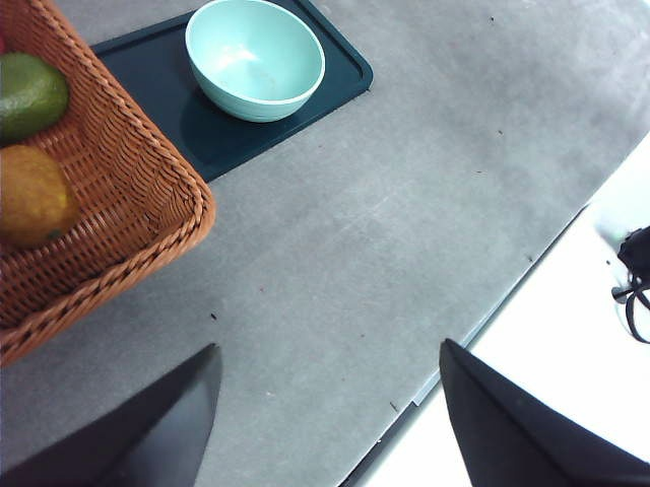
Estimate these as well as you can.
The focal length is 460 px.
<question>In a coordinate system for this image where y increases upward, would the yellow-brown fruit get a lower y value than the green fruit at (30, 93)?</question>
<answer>yes</answer>
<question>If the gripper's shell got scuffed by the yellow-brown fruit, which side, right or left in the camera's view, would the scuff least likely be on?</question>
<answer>right</answer>
